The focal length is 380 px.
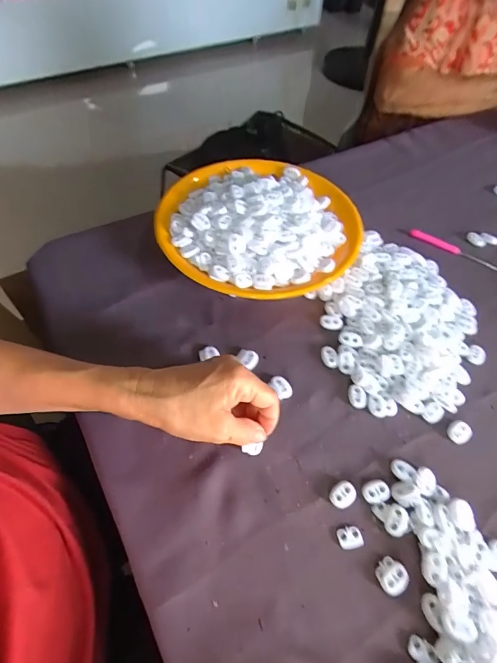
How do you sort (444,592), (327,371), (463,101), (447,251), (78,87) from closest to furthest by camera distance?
(444,592) → (327,371) → (447,251) → (463,101) → (78,87)

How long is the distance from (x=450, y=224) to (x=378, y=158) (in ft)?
0.568

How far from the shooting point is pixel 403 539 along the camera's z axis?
302 millimetres

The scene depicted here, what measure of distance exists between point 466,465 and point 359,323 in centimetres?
16.6

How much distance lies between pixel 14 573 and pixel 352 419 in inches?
11.50

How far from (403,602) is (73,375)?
0.296 metres

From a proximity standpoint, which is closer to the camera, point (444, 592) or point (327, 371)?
point (444, 592)

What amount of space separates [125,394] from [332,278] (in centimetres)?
24.9

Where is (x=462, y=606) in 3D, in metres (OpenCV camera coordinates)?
(0.152, 0.196, 0.270)

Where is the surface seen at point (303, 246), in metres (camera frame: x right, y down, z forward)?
(0.062, -0.096, 0.428)

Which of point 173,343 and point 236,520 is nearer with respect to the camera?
point 236,520

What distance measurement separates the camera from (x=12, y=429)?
372 millimetres

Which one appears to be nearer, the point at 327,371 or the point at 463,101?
the point at 327,371

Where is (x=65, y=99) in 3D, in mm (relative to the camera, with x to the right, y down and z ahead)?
(-968, -1227, 2008)

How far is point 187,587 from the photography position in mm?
276

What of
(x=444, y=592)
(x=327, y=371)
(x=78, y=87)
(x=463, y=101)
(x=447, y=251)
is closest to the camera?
(x=444, y=592)

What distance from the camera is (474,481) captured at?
1.093 ft

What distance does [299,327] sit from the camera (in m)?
0.412

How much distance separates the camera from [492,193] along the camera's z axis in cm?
58.4

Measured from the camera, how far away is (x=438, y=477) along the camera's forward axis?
1.097ft

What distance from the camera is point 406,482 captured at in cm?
32.2

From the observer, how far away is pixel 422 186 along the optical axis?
0.555m
